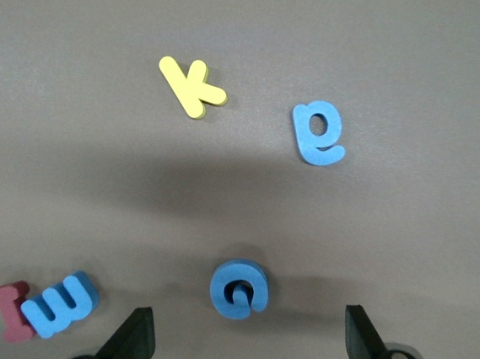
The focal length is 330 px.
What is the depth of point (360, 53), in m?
0.17
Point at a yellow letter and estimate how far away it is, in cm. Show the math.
Position in the image: (192, 87)
Edge pixels: (174, 92), (208, 71)
Apparent span = √((208 − 174)² + (92 − 71)²) = 40 px
Real span ≈ 2.1 cm
Distance = focal length × real span / apparent span = 330 × 2.1 / 40 = 17.3 cm
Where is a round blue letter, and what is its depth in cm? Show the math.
Position in the image: (240, 289)
Edge pixels: (209, 289), (268, 289)
Apparent span = 268 − 209 = 59 px
Real span ≈ 3.2 cm
Distance = focal length × real span / apparent span = 330 × 3.2 / 59 = 17.9 cm
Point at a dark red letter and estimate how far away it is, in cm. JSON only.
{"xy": [13, 312], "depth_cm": 17.7}
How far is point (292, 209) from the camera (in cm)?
17.9
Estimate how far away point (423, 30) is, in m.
0.17
